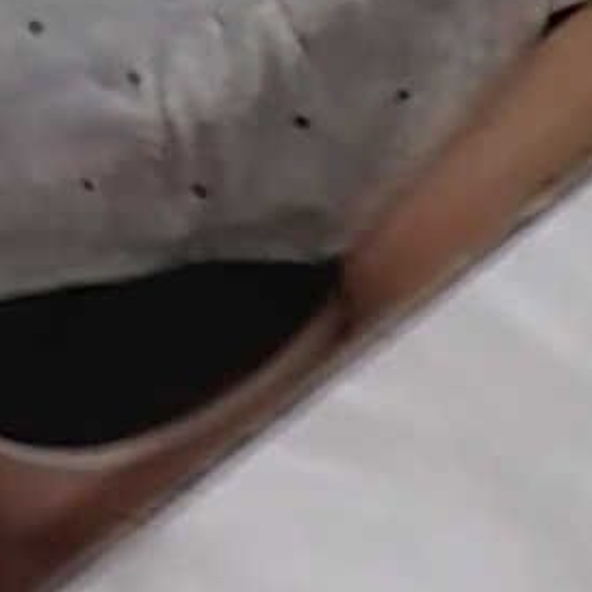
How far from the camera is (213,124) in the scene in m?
0.43

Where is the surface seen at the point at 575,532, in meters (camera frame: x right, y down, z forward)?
(0.057, 0.048, 0.271)

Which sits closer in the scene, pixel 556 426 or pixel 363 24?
pixel 556 426

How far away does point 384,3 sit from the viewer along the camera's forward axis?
0.45 metres

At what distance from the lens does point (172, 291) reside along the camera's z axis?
1.721 ft

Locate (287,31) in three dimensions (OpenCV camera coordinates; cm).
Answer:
(-0.2, -8.1, 42.9)

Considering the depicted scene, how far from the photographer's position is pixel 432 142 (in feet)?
1.49

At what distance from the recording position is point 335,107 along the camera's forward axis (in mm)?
446

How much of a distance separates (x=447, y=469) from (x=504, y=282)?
4.1 cm

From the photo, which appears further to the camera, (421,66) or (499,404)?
(421,66)

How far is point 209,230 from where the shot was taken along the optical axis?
1.483 ft

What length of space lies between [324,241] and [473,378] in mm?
200

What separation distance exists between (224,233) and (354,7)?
0.275 feet

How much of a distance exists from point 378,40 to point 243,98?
51 millimetres

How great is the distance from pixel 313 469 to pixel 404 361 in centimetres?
2.9

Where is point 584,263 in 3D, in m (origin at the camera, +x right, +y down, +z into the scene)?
(0.061, -0.007, 0.286)

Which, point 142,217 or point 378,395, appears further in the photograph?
point 142,217

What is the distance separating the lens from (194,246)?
465 mm

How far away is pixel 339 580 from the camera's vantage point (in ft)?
0.89

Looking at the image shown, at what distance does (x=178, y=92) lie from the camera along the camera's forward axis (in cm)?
42.3

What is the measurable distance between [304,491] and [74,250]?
20.6 centimetres
